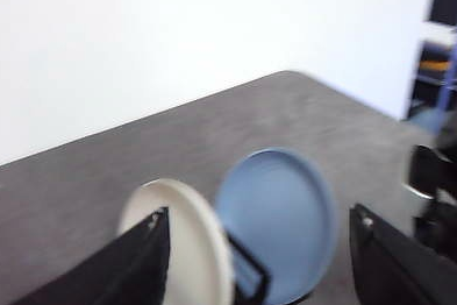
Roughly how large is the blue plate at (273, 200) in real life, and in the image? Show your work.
True size ≈ 19.1 cm
Edge pixels: (249, 156), (317, 282)
Apparent size = √((317 − 249)² + (282 − 156)²) = 143 px
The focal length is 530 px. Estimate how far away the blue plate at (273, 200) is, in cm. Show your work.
Depth = focal length × true size ÷ apparent size = 530 × 19.1 ÷ 143 = 70.8 cm
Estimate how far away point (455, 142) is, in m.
0.403
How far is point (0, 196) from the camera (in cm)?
82.4
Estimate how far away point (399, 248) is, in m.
0.106
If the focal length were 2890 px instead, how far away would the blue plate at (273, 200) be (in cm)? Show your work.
Depth = focal length × true size ÷ apparent size = 2890 × 19.1 ÷ 143 = 386.0 cm
